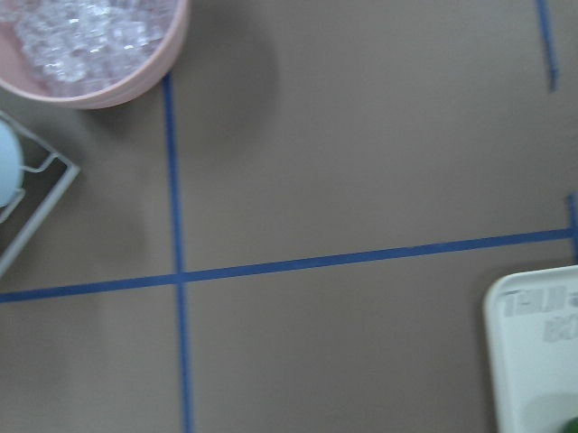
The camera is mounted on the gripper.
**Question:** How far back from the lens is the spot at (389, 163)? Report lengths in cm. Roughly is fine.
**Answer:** 43

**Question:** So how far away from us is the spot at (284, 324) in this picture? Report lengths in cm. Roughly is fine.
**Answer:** 42

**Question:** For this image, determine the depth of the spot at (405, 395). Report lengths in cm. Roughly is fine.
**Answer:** 41

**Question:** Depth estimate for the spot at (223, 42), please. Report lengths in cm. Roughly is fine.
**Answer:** 44

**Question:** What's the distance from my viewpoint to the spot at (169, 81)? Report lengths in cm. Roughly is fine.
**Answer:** 44

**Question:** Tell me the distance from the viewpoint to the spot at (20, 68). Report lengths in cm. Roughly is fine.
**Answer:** 38

